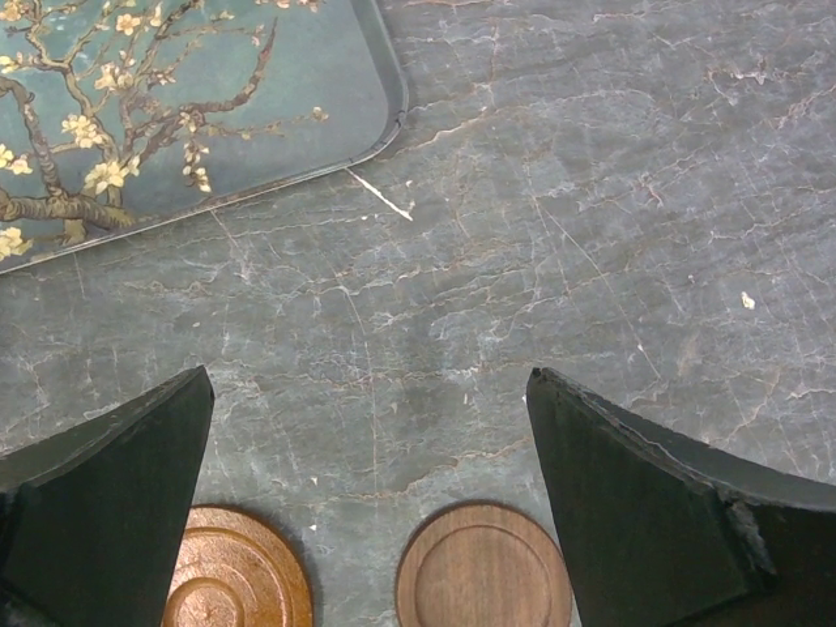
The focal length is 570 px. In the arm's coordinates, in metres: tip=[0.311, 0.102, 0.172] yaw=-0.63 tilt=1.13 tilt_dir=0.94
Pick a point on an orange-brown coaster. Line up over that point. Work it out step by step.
Orange-brown coaster: pixel (239, 580)
Where the gripper would land: (370, 418)
Error right in the image ≈ -0.065 m
Error up in the image ≈ -0.081 m
Image right, in the arm's axes = (cos(yaw), sin(yaw)) = (cos(-0.63), sin(-0.63)) = (0.808, -0.589)
Image up, in the arm's axes = (-sin(yaw), cos(yaw)) = (0.589, 0.808)
Move = error right · image right + error up · image up = -0.065 · (0.808, -0.589) + (-0.081) · (0.589, 0.808) = (-0.100, -0.027) m
Goal = tip + move = (0.311, 0.102) + (-0.100, -0.027) = (0.211, 0.075) m
Length of the move = √((-0.100)² + (-0.027)²) = 0.104 m
Already lined up (within 0.02 m)? 0.104 ≥ 0.02, so no
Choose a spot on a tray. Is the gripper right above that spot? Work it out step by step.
Tray: pixel (63, 123)
Where the gripper would land: (370, 418)
Error right in the image ≈ -0.185 m
Error up in the image ≈ 0.174 m
Image right, in the arm's axes = (cos(yaw), sin(yaw)) = (cos(-0.63), sin(-0.63)) = (0.808, -0.589)
Image up, in the arm's axes = (-sin(yaw), cos(yaw)) = (0.589, 0.808)
Move = error right · image right + error up · image up = -0.185 · (0.808, -0.589) + 0.174 · (0.589, 0.808) = (-0.047, 0.250) m
Goal = tip + move = (0.311, 0.102) + (-0.047, 0.250) = (0.264, 0.352) m
Length of the move = √((-0.047)² + 0.250²) = 0.254 m
Lined up (within 0.02 m)? 0.254 ≥ 0.02, so no
